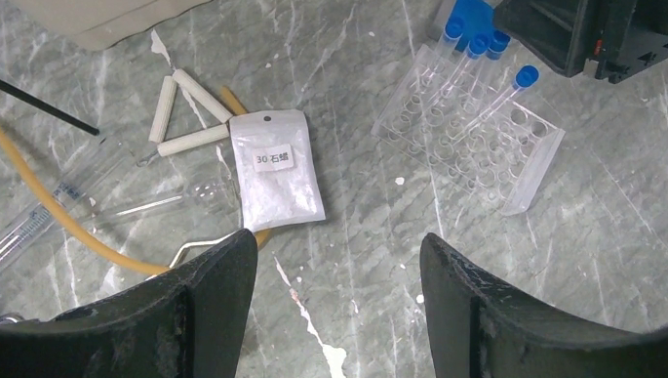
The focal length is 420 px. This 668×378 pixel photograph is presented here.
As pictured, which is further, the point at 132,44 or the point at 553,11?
the point at 132,44

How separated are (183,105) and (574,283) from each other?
35.1cm

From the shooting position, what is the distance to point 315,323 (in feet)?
1.053

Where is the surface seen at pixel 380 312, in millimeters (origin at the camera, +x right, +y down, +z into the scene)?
(37, 95, 325)

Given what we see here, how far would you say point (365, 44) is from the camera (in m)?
0.363

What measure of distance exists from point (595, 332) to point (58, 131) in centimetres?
38.0

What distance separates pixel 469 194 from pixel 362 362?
0.158 meters

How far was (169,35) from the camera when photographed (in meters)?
0.355

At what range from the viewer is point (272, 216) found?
1.017ft

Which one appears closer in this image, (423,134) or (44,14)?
(44,14)

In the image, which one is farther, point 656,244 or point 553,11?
point 656,244

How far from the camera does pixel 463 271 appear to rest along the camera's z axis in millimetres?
104

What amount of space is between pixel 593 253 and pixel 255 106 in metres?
0.307

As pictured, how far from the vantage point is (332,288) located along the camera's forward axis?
1.070 feet

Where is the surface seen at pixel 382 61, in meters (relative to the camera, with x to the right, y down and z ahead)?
(0.042, -0.110, 0.361)

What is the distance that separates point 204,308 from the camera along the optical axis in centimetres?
9.9

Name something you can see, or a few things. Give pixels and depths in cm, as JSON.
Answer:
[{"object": "white packet", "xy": [277, 169], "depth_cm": 32.0}, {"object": "tan rubber tube", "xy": [34, 189], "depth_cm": 29.8}, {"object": "white triangle", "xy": [186, 119], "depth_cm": 34.3}]

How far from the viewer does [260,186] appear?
31.6 cm
